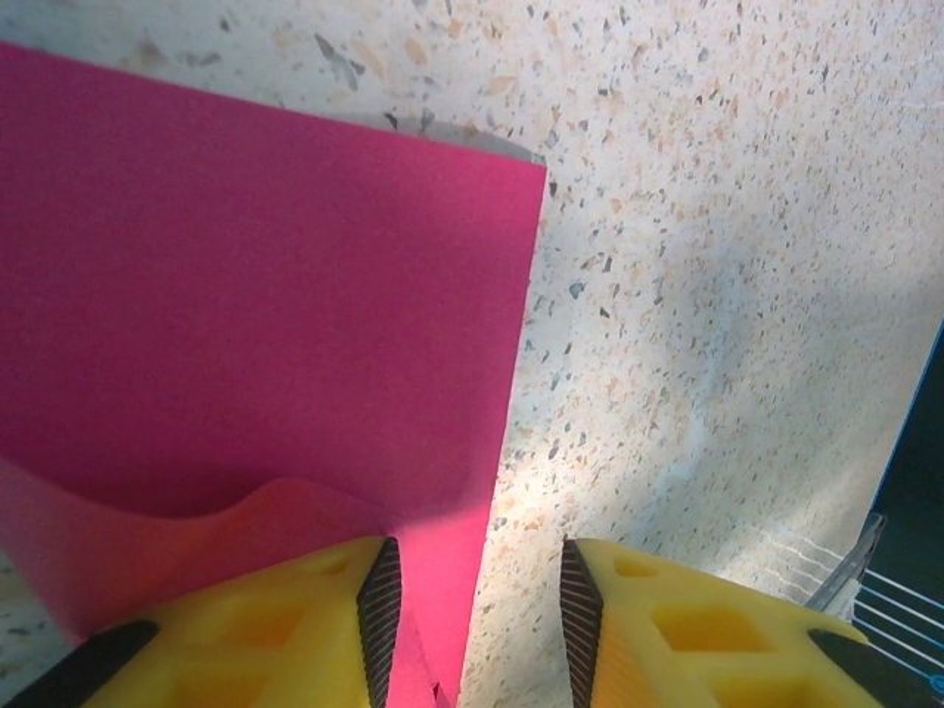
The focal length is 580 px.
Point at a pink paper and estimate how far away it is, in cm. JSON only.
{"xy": [263, 303], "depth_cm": 6.6}
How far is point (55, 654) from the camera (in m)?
0.064
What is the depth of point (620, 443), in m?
0.140
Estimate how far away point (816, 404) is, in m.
0.257
